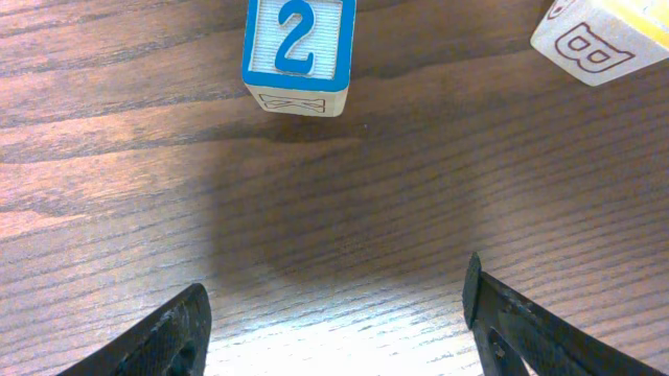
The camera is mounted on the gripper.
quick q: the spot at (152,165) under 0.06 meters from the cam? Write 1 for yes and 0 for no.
0

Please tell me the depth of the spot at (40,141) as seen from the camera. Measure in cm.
roughly 12.0 centimeters

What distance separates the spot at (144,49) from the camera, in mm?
roughly 122 millimeters

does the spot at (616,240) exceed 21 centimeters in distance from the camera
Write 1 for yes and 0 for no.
0

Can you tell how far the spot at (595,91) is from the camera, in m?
roughly 0.126 meters

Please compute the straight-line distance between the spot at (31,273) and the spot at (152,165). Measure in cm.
roughly 5.7 centimeters

